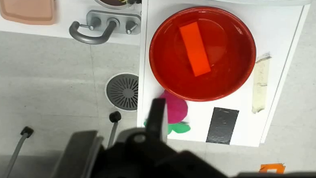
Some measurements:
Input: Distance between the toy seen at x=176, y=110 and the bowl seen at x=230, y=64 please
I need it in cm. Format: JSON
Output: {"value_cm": 12.0}
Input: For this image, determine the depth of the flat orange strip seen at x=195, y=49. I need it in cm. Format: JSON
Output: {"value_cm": 46.6}
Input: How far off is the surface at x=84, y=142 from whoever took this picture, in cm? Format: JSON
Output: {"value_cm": 11.4}
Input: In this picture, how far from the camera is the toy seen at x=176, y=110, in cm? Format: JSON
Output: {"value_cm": 50.9}
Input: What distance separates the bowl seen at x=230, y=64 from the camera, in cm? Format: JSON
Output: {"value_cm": 47.1}
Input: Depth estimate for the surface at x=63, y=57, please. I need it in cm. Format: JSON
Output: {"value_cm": 149.4}
